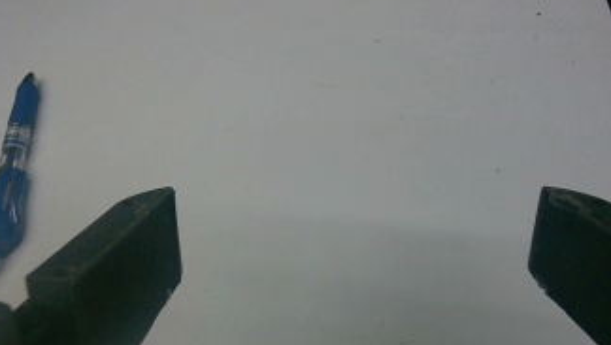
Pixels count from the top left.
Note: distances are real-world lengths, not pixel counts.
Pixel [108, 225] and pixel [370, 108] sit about 6.6 inches from each other.
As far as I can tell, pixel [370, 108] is 8.7 inches from the camera.
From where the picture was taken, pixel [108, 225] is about 3.0 inches away.
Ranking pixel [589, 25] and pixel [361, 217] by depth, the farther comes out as pixel [589, 25].
